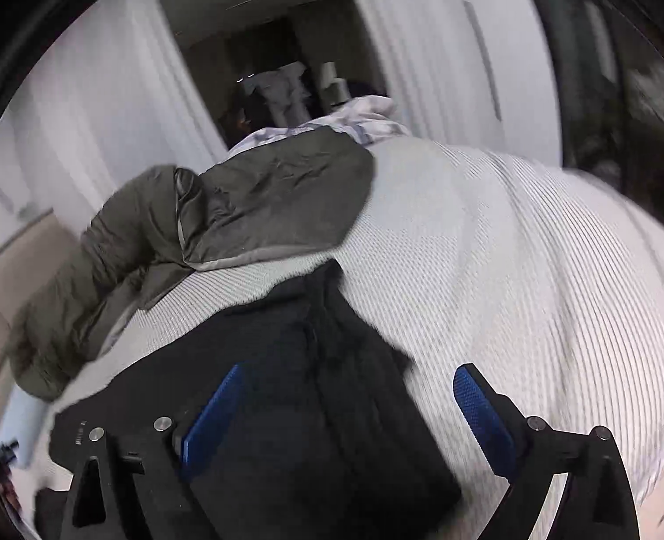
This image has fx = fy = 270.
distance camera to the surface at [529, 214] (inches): 12.0
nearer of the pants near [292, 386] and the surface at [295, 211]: pants near [292, 386]
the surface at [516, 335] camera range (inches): 7.8
